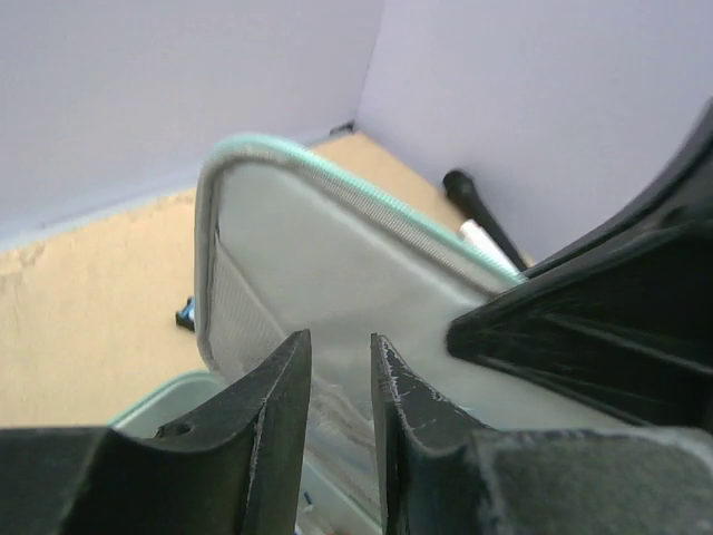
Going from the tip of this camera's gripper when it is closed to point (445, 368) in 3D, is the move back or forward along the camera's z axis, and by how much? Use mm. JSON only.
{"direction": "forward", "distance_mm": 25}

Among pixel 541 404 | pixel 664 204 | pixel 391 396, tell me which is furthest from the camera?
pixel 541 404

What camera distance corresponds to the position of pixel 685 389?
0.127m

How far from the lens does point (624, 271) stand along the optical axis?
12.6 cm

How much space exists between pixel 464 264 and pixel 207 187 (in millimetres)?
117

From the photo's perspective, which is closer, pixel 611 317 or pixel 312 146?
pixel 611 317

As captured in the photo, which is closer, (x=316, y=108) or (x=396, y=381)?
(x=396, y=381)

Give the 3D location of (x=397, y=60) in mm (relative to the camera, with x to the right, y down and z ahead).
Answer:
(56, -351, 722)

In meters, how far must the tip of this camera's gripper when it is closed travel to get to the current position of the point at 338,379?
0.075

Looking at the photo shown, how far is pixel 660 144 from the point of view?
0.524 m

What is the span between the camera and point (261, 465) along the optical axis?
0.257 feet

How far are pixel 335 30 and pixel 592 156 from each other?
413 mm

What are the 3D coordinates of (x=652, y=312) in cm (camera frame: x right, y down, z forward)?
(8.5, 1.2, 12.7)

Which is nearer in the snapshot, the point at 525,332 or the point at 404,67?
the point at 525,332

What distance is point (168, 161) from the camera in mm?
573

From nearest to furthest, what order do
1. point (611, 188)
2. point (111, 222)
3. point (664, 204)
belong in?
point (664, 204)
point (111, 222)
point (611, 188)

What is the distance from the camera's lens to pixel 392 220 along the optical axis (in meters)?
0.160

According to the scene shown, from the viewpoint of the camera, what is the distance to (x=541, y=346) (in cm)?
14.5

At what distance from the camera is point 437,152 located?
2.434ft

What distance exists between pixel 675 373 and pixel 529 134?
22.28 inches

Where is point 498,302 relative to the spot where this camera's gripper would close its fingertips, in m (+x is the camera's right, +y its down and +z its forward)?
(0.054, -0.014, 0.000)

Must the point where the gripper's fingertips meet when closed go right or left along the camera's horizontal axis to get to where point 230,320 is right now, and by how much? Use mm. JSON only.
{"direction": "left", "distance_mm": 69}

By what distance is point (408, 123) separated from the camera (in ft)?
2.492

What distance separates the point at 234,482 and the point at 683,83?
620mm

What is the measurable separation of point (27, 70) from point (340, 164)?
0.418 metres

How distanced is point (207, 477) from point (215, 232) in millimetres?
172

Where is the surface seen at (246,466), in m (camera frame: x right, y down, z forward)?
(-0.019, 0.031, 0.069)
